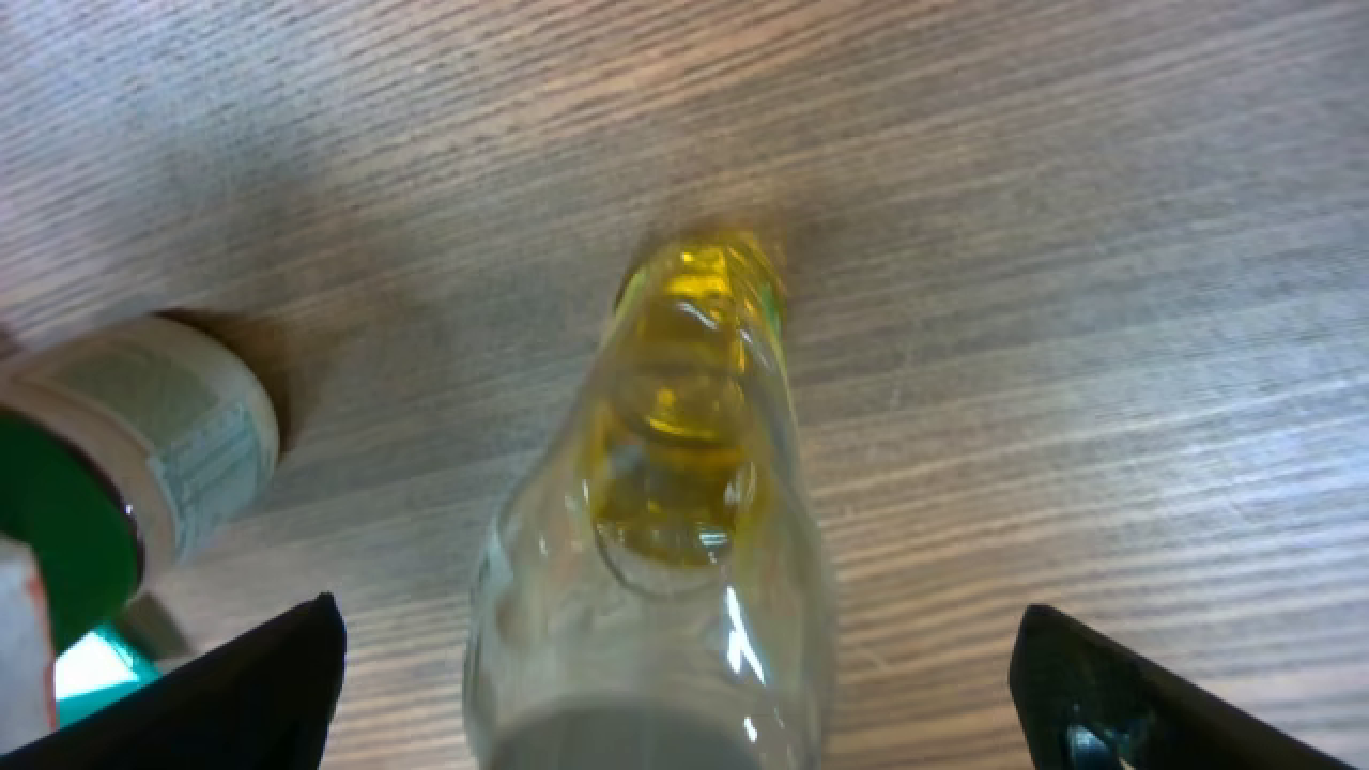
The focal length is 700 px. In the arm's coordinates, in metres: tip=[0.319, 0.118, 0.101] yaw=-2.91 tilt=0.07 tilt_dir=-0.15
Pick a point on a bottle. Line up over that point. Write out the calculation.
Bottle: at (140, 435)
Going straight down, the gripper lands at: (705, 352)
Offset right in the image ≈ -0.136 m
Offset up in the image ≈ -0.008 m
Image right, in the arm's axes = (cos(yaw), sin(yaw)) = (cos(-2.91), sin(-2.91)) = (-0.973, -0.230)
Image up, in the arm's axes = (-sin(yaw), cos(yaw)) = (0.230, -0.973)
Move = offset right × image right + offset up × image up = -0.136 × (-0.973, -0.230) + (-0.008) × (0.230, -0.973) = (0.130, 0.039) m
New position = tip + move = (0.319, 0.118) + (0.130, 0.039) = (0.449, 0.157) m
Distance to move = √(0.130² + 0.039²) = 0.136 m
Lined up to begin with (within 0.02 m)? 0.136 ≥ 0.02, so no
